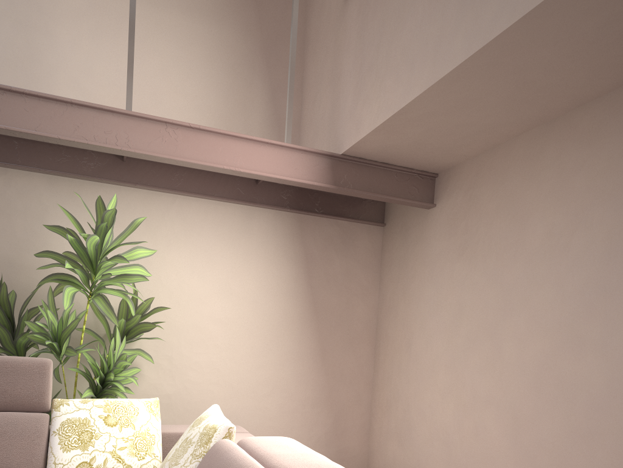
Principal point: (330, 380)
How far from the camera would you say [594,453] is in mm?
2354

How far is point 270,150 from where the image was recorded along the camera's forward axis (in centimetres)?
316

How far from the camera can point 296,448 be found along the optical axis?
2.06 m

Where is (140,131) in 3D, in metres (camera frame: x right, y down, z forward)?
(-0.99, -1.31, 2.90)

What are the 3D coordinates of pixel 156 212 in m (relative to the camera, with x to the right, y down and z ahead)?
(-1.14, -1.11, 3.62)

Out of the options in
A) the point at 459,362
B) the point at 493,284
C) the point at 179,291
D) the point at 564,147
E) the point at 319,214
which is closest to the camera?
the point at 564,147

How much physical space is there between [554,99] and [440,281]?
49.1 inches

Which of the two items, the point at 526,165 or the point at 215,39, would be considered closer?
the point at 526,165

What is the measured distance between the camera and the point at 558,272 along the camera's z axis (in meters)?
2.58

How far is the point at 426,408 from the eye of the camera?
3.59 m

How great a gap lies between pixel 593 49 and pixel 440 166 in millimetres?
1399

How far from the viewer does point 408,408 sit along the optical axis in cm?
380

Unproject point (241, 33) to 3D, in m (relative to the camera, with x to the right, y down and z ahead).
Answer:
(-0.61, -2.41, 3.82)

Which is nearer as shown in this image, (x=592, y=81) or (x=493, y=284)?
(x=592, y=81)

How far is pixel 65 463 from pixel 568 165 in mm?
2667

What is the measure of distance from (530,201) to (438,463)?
5.25 feet

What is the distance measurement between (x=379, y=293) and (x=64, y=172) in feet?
7.45

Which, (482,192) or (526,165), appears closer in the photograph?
(526,165)

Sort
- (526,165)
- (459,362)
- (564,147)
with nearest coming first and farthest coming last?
(564,147) < (526,165) < (459,362)

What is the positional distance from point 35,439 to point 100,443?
0.28 m

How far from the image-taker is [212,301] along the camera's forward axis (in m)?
3.81

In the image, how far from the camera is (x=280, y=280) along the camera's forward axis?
13.0ft

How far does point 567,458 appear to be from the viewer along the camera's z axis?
2.49 meters
